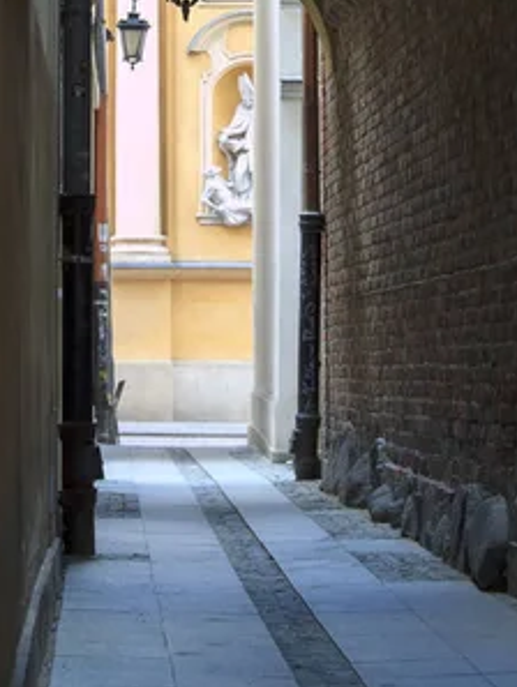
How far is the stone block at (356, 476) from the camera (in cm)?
1307.0
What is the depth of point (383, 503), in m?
11.844
